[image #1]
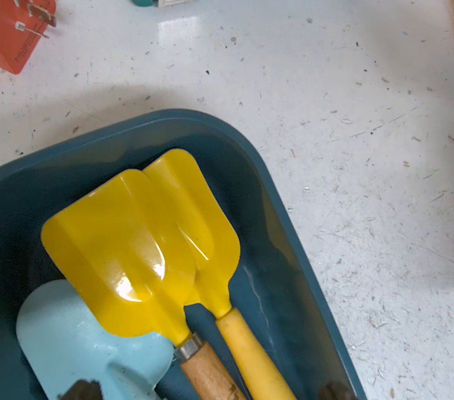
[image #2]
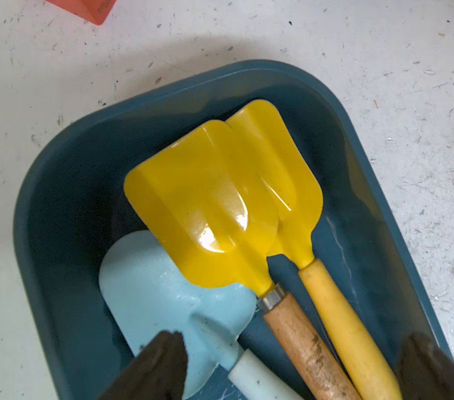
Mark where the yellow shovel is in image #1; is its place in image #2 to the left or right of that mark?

Right.

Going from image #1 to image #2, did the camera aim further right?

No.

